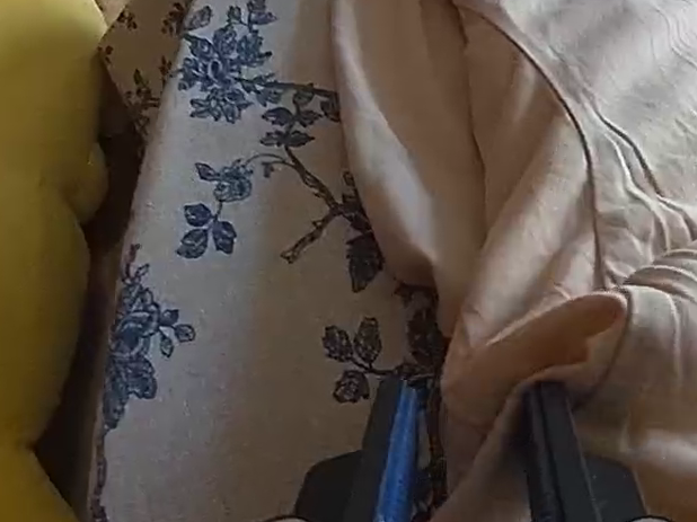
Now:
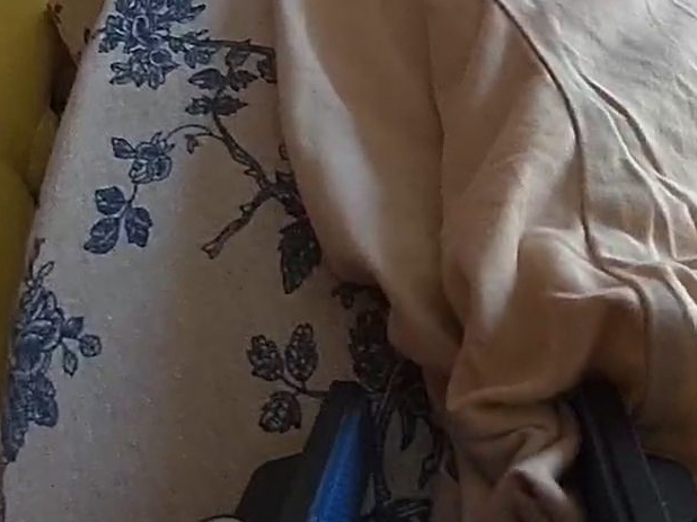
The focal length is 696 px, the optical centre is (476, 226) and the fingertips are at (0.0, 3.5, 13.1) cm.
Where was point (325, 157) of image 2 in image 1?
[386, 181]
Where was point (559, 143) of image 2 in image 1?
[574, 170]
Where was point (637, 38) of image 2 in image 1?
[644, 84]
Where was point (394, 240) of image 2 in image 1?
[446, 249]
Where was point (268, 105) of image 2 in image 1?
[334, 139]
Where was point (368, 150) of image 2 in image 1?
[422, 177]
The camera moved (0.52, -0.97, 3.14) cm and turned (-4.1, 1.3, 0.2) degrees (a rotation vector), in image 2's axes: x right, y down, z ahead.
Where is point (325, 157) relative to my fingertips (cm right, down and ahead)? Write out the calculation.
In image 1: (386, 181)
Lens distortion: small
With the camera's turn undone = (386, 181) rotated by (4.1, -1.3, -0.2) degrees = (369, 131)
Parallax in x = 369 - 325 = 44 px
Pixels from centre = 369 - 476 = -107 px
Depth = (focal length * move right - pixels from centre * move ahead) / parallax = (696 * 0.52 - (-107) * 3.14) / 44 = (361.92 - (-335.98)) / 44 = 697.9 / 44 = 15.9 cm
Right of the camera = (x - centre x) * depth / focal length = (325 - 476) * 15.9 / 696 = -3.4 cm
Down from the camera = (y - centre y) * depth / focal length = (157 - 226) * 15.9 / 696 = -1.6 cm
Offset = (right, down, depth) - fingertips = (-3.4, -1.6, 15.9) - (0.0, 3.5, 13.1) = (-3.4, -5.1, 2.8) cm
Is that point where the fingertips would close? no
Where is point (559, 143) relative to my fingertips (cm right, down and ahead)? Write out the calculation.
In image 1: (574, 170)
Lens distortion: small
With the camera's turn undone = (574, 170) rotated by (4.1, -1.3, -0.2) degrees = (558, 119)
Parallax in y = 119 - 143 = -24 px
Pixels from centre = 119 - 226 = -107 px
Depth = (focal length * move down - pixels from centre * move ahead) / parallax = (696 * (-0.97) - (-107) * 3.14) / (-24) = (-675.12 - (-335.98)) / (-24) = -339.14 / (-24) = 14.1 cm
Right of the camera = (x - centre x) * depth / focal length = (559 - 476) * 14.1 / 696 = 1.7 cm
Down from the camera = (y - centre y) * depth / focal length = (143 - 226) * 14.1 / 696 = -1.7 cm
Offset = (right, down, depth) - fingertips = (1.7, -1.7, 14.1) - (0.0, 3.5, 13.1) = (1.7, -5.2, 1.0) cm
Is that point where the fingertips would close? no
